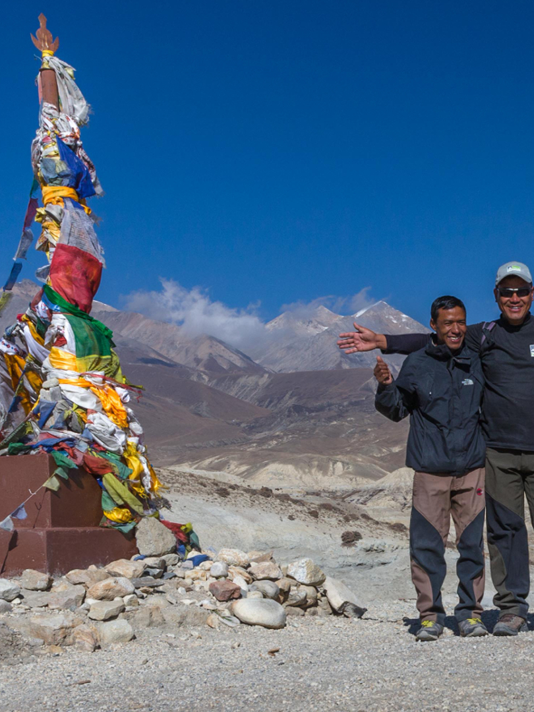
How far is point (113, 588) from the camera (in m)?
5.36
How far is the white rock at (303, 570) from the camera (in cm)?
635.5
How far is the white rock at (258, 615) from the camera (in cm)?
541.8
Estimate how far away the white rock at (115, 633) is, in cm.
473.4
